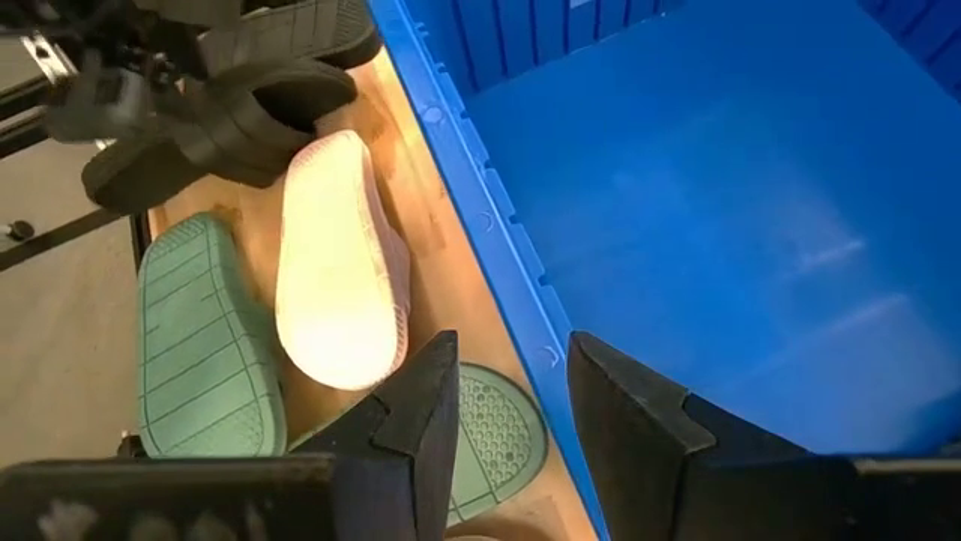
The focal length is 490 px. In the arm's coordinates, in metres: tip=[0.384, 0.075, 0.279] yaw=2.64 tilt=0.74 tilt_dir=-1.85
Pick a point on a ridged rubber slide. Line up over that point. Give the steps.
Ridged rubber slide: pixel (346, 257)
Where the gripper would land: (549, 392)
Error right in the image ≈ -0.156 m
Error up in the image ≈ 0.116 m
Image right, in the arm's axes = (cos(yaw), sin(yaw)) = (cos(2.64), sin(2.64)) = (-0.877, 0.481)
Image up, in the arm's axes = (-sin(yaw), cos(yaw)) = (-0.481, -0.877)
Move = error right × image right + error up × image up = -0.156 × (-0.877, 0.481) + 0.116 × (-0.481, -0.877) = (0.081, -0.177) m
Target = tip + move = (0.384, 0.075) + (0.081, -0.177) = (0.465, -0.102) m
Length of the move = √(0.081² + (-0.177)²) = 0.195 m
Lined up before moving (within 0.02 m)? 0.195 ≥ 0.02, so no
